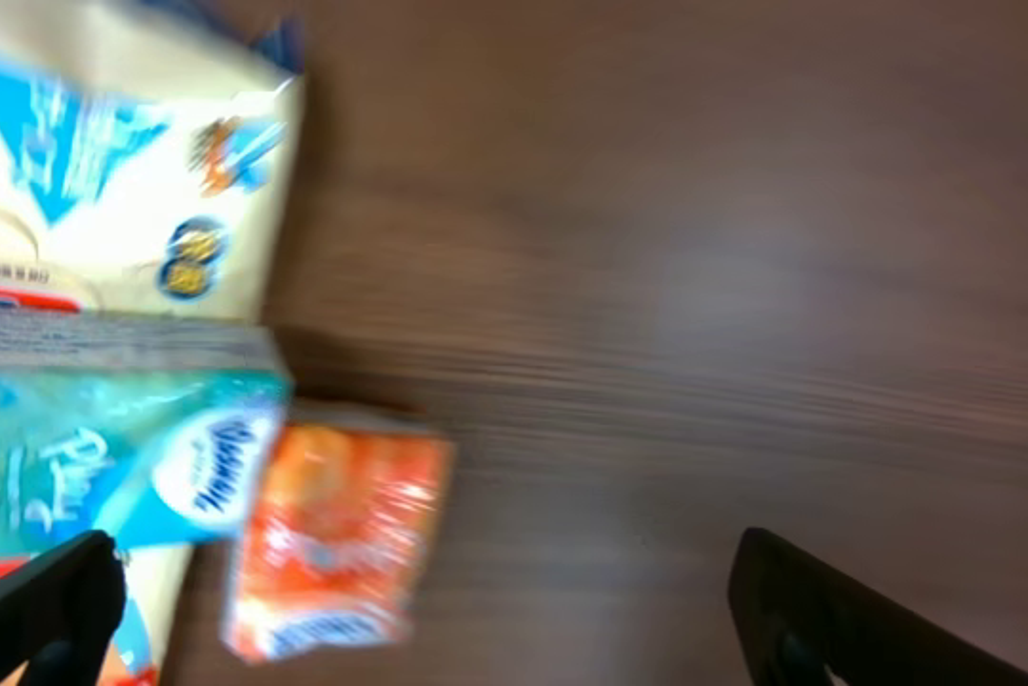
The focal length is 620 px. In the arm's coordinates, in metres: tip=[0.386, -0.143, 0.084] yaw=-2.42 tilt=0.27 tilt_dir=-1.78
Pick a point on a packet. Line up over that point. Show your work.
Packet: pixel (69, 134)
Going straight down, the gripper lands at: (357, 371)
Gap right in the picture ≈ -0.054 m
Gap up in the picture ≈ 0.064 m
Picture right, in the arm's axes = (cos(yaw), sin(yaw)) = (cos(-2.42), sin(-2.42)) = (-0.751, -0.661)
Picture up, in the arm's axes = (-sin(yaw), cos(yaw)) = (0.661, -0.751)
Move = gap right × picture right + gap up × picture up = -0.054 × (-0.751, -0.661) + 0.064 × (0.661, -0.751) = (0.083, -0.012) m
Target = tip + move = (0.386, -0.143) + (0.083, -0.012) = (0.469, -0.155) m
Length of the move = √(0.083² + (-0.012)²) = 0.084 m
Lined up to begin with (within 0.02 m)? 0.084 ≥ 0.02, so no
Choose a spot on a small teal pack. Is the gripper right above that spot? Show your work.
Small teal pack: pixel (65, 425)
Going straight down, the gripper lands at: (357, 371)
Gap right in the picture ≈ -0.060 m
Gap up in the picture ≈ 0.011 m (measured parallel to the ground, though from here the point appears below the landing spot)
Picture right, in the arm's axes = (cos(yaw), sin(yaw)) = (cos(-2.42), sin(-2.42)) = (-0.751, -0.661)
Picture up, in the arm's axes = (-sin(yaw), cos(yaw)) = (0.661, -0.751)
Move = gap right × picture right + gap up × picture up = -0.060 × (-0.751, -0.661) + 0.011 × (0.661, -0.751) = (0.052, 0.031) m
Target = tip + move = (0.386, -0.143) + (0.052, 0.031) = (0.438, -0.112) m
Length of the move = √(0.052² + 0.031²) = 0.061 m
Lined up (within 0.02 m)? 0.061 ≥ 0.02, so no
